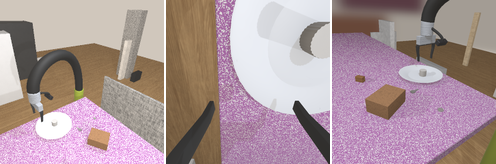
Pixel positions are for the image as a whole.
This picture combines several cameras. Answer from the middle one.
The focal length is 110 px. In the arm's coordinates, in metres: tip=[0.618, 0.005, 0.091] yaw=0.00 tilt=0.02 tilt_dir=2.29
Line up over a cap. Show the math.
Cap: pixel (323, 39)
Going straight down, the gripper lands at: (253, 88)
Gap right in the picture ≈ 0.072 m
Gap up in the picture ≈ 0.073 m
Picture right, in the arm's axes = (cos(yaw), sin(yaw)) = (cos(0.00), sin(0.00)) = (1.000, 0.000)
Picture up, in the arm's axes = (-sin(yaw), cos(yaw)) = (0.000, 1.000)
Move = gap right * picture right + gap up * picture up = 0.072 * (1.000, 0.000) + 0.073 * (0.000, 1.000) = (0.072, 0.073) m
Target = tip + move = (0.618, 0.005) + (0.072, 0.073) = (0.690, 0.078) m
Length of the move = sqrt(0.072^2 + 0.073^2) = 0.103 m
Lined up already (within 0.02 m)? 0.103 >= 0.02, so no
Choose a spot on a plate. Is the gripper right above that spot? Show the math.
Plate: pixel (283, 58)
Going straight down, the gripper lands at: (253, 88)
Gap right in the picture ≈ 0.044 m
Gap up in the picture ≈ 0.042 m
Picture right, in the arm's axes = (cos(yaw), sin(yaw)) = (cos(0.00), sin(0.00)) = (1.000, 0.000)
Picture up, in the arm's axes = (-sin(yaw), cos(yaw)) = (0.000, 1.000)
Move = gap right * picture right + gap up * picture up = 0.044 * (1.000, 0.000) + 0.042 * (0.000, 1.000) = (0.044, 0.042) m
Target = tip + move = (0.618, 0.005) + (0.044, 0.042) = (0.662, 0.047) m
Length of the move = sqrt(0.044^2 + 0.042^2) = 0.061 m
Lined up (within 0.02 m)? 0.061 >= 0.02, so no
